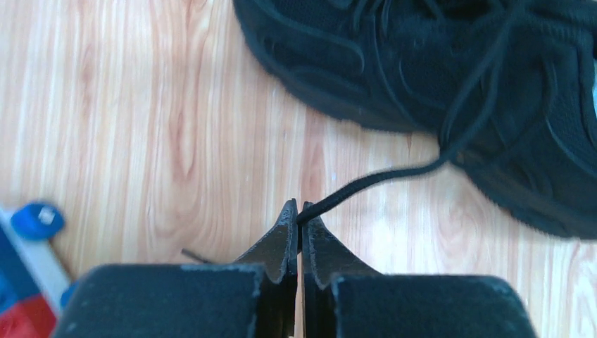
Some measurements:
Point x=576, y=232: less than 0.12 m from camera? Write 1 for yes and 0 for no.
Answer:
0
For this image, determine the depth of the shoe at pixel x=436, y=70. Tell me briefly.
Answer:
The camera is 0.129 m from the shoe at pixel x=436, y=70.
distance from camera to point x=224, y=22? Tell me briefly.
Answer:
It's about 0.225 m away.
Is point x=566, y=140 set back farther from the camera than point x=445, y=260? Write 1 for yes and 0 for no.
Answer:
0
How far away from the viewer does point x=22, y=320 sit? Tell me briefly.
Answer:
That's 0.174 m.
Any idea how far the shoe at pixel x=436, y=70 is from point x=545, y=63? Tell me briefly.
Answer:
Looks like 0.037 m.
